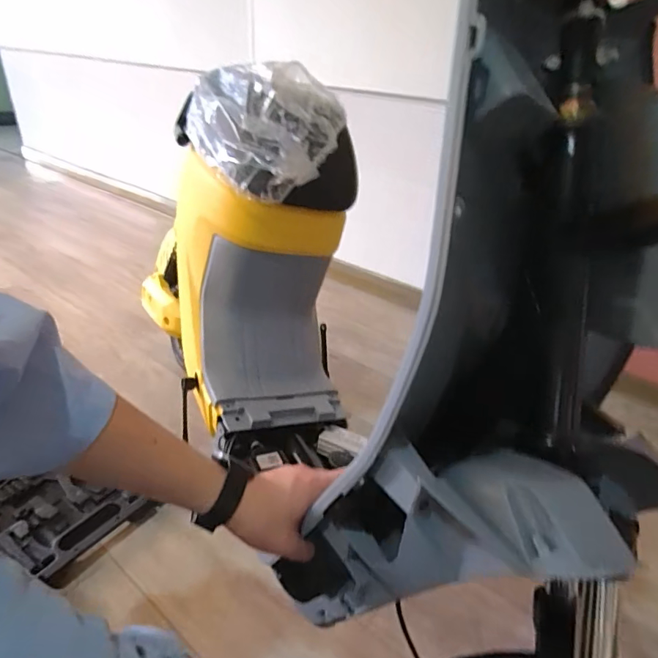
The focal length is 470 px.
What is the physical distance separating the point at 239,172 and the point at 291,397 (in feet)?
1.255

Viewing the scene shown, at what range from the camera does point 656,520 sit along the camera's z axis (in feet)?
3.121

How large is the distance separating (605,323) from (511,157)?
0.540 ft

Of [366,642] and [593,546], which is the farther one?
[366,642]

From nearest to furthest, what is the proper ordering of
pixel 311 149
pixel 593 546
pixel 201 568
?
pixel 593 546
pixel 311 149
pixel 201 568

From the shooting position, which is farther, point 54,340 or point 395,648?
point 395,648

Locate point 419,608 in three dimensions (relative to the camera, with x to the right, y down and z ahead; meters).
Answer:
(0.153, 0.472, 0.795)

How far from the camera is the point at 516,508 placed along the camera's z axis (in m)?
0.321

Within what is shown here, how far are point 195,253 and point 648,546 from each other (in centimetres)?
101.2

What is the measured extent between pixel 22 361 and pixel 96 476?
127 mm

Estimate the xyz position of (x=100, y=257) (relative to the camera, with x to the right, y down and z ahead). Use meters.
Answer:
(-0.901, -0.282, 1.855)

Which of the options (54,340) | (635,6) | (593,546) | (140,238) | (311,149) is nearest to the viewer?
(593,546)

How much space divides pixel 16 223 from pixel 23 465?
7.418 ft

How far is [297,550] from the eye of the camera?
0.439 metres

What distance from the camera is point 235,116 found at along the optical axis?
2.142 feet

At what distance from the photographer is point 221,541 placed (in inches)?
33.86

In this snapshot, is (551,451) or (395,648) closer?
(551,451)

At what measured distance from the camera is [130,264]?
5.985 feet

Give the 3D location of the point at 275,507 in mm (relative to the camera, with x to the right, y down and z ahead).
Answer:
(-50, 166, 437)

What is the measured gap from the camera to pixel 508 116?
14.76 inches

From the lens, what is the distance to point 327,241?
809 millimetres

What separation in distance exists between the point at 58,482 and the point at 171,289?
47.1 centimetres

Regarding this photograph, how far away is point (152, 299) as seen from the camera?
3.745 feet
